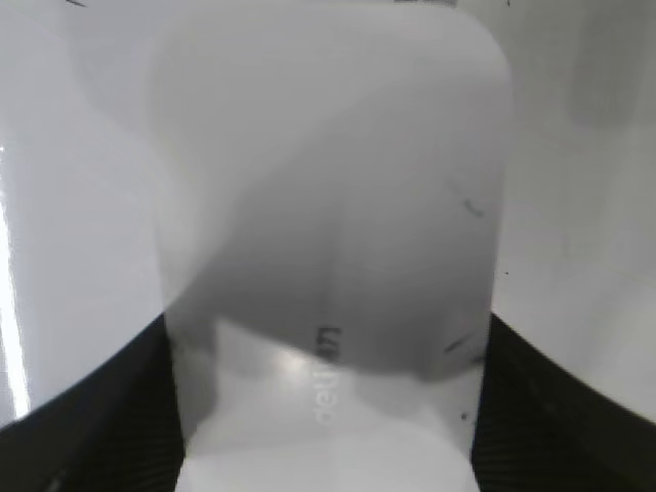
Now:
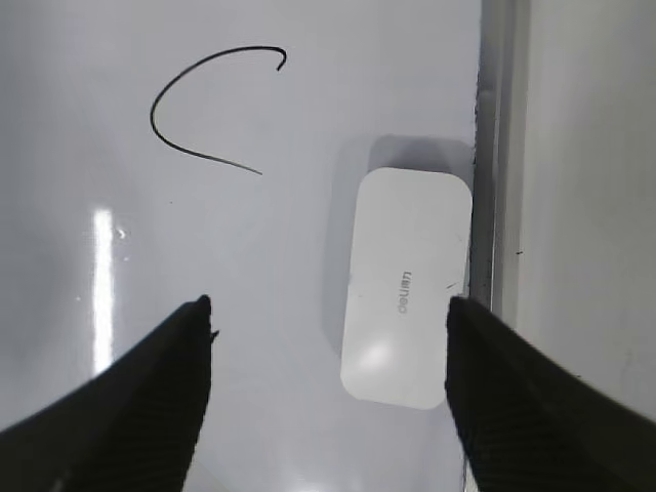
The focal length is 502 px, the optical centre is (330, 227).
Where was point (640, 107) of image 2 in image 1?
out of view
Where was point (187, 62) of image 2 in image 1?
out of view
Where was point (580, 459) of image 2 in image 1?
on the gripper
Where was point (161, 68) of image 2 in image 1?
out of view
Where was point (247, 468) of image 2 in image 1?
hidden
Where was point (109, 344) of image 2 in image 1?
out of view
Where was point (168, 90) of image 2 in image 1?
out of view
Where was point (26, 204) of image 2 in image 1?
out of view
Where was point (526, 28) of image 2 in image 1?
out of view
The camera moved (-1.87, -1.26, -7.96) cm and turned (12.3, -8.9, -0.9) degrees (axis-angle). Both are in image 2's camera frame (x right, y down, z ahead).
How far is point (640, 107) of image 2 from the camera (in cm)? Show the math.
In image 1: out of view, so can't triangulate
Depth ~ 28.5 cm
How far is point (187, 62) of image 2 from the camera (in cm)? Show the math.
In image 1: out of view, so can't triangulate
Depth ~ 31.8 cm
